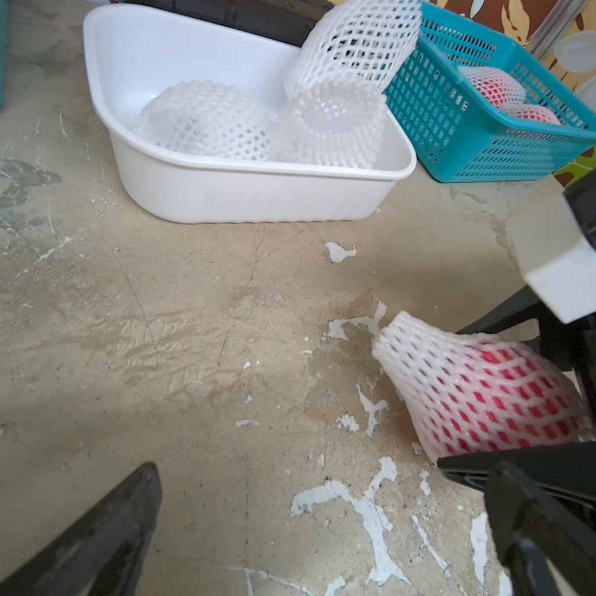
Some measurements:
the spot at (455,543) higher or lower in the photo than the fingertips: lower
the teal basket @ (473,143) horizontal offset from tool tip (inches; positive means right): +6
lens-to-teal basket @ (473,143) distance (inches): 15
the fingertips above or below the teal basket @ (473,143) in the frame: below
